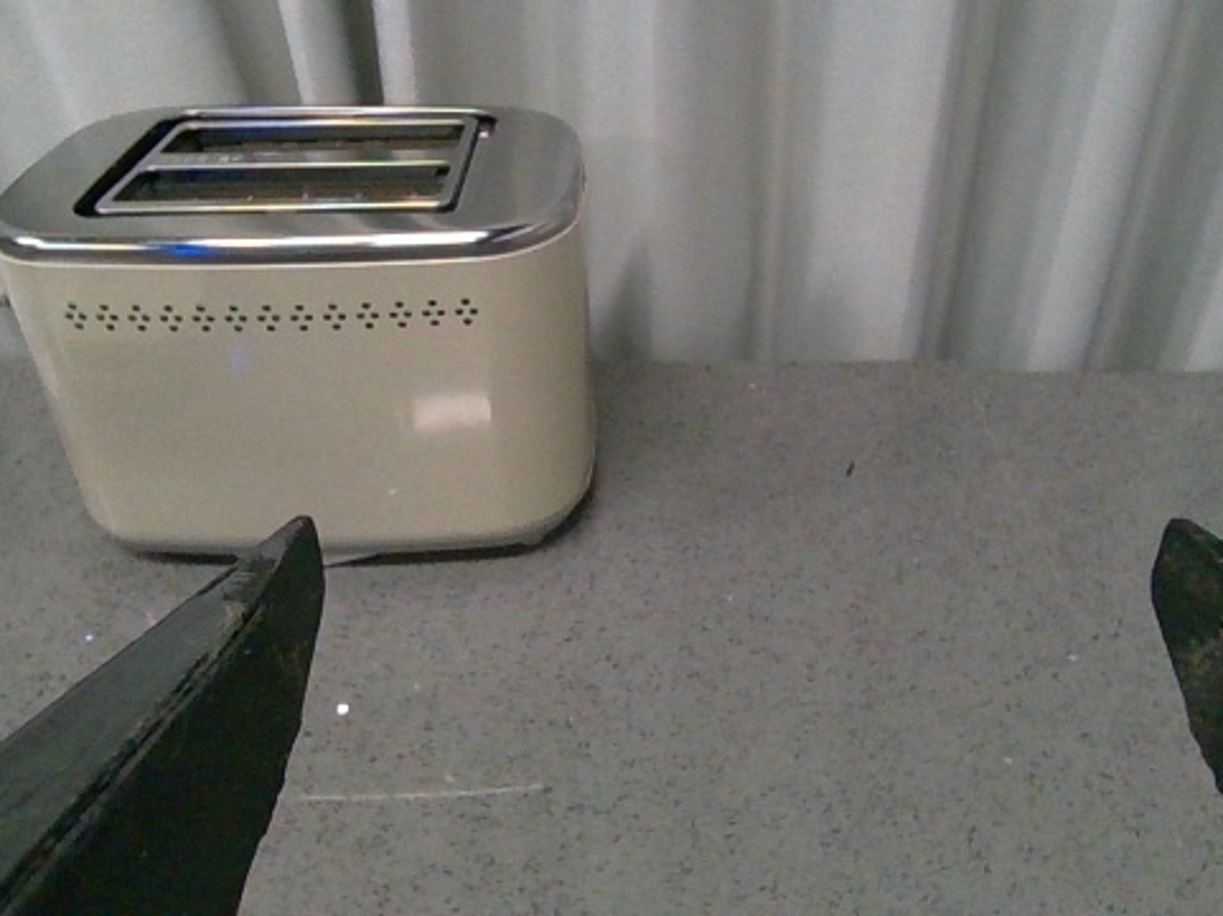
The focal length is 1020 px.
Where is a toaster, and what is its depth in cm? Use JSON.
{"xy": [291, 311], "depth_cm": 40.7}
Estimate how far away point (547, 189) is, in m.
0.43
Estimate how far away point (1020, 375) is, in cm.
63.2
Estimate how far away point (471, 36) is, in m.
0.59
